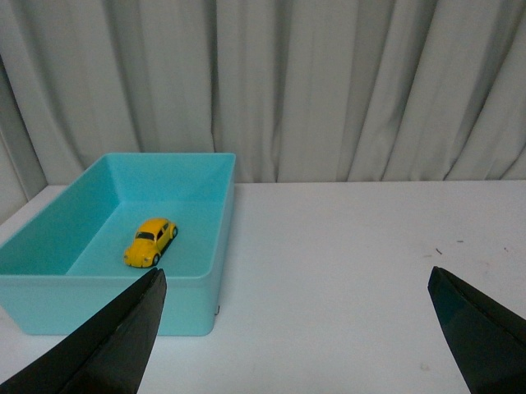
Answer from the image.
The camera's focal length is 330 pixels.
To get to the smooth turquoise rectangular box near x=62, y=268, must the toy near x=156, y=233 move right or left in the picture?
left

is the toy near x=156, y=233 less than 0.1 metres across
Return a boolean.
True

